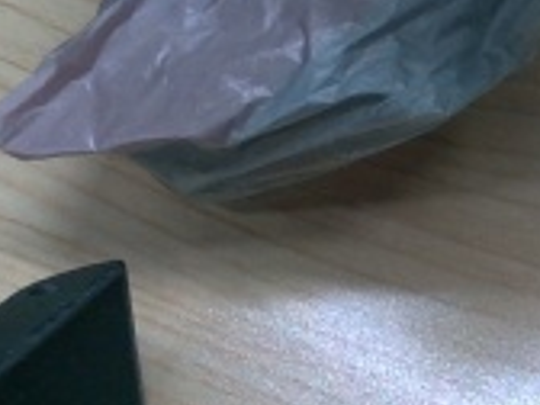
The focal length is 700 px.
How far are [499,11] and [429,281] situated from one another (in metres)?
0.042

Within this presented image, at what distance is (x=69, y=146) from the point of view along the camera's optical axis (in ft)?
0.293

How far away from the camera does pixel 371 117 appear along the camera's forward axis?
8.3cm

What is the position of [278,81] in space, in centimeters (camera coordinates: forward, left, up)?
(8.3, -0.1, 1.4)

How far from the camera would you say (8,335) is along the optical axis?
71 millimetres

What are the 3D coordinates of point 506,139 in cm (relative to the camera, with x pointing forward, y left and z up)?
(11.3, -4.0, 1.1)

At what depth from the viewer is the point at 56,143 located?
90 millimetres

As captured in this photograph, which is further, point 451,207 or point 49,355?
point 451,207

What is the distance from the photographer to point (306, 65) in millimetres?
83

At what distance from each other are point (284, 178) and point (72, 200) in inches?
1.73

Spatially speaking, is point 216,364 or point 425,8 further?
point 216,364

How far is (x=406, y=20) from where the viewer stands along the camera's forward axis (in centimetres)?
8.2

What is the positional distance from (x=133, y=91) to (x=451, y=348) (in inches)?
2.16

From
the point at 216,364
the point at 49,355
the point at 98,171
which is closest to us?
the point at 49,355

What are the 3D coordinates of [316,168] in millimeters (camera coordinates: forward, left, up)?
(92, -6, 4)

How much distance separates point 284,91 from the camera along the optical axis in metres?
0.083

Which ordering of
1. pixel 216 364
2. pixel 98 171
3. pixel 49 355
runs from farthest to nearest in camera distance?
pixel 98 171 → pixel 216 364 → pixel 49 355

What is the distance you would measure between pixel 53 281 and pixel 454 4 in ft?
0.183

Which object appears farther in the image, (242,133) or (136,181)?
(136,181)

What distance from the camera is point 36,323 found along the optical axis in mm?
73

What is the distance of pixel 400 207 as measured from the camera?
11.1 cm

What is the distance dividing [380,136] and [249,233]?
3.5 cm
